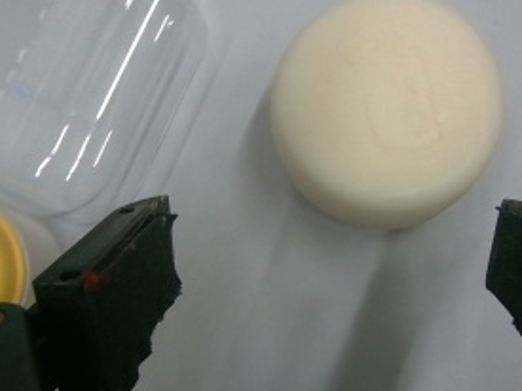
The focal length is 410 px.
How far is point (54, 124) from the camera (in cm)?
15.3
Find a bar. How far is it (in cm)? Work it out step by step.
Position in the image: (386, 111)
Edge pixels: (301, 193), (469, 25)
Apparent size = √((469 - 301)² + (193 - 25)²) = 238 px
Actual size ≈ 6.4 cm
Distance = focal length · actual size / apparent size = 410 · 6.4 / 238 = 11.0 cm
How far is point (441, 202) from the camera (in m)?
0.106
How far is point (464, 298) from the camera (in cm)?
13.5
